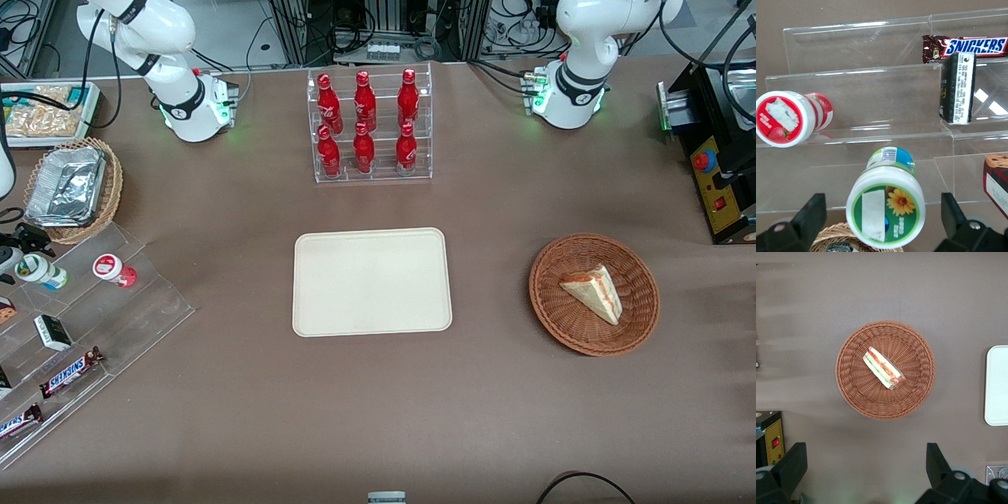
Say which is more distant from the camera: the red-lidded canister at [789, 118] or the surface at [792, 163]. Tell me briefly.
Probably the surface at [792, 163].
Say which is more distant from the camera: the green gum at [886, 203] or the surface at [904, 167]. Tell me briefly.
Probably the surface at [904, 167].
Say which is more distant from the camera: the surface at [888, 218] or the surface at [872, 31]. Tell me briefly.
Probably the surface at [872, 31].
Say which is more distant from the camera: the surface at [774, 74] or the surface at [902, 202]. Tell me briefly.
Probably the surface at [774, 74].
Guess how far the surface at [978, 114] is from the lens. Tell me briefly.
Roughly 32.9 centimeters from the viewpoint.
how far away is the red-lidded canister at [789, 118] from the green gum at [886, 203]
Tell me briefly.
About 12.4 centimeters, straight-line.
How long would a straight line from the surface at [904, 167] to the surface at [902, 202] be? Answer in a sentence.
It's about 3.1 centimeters.
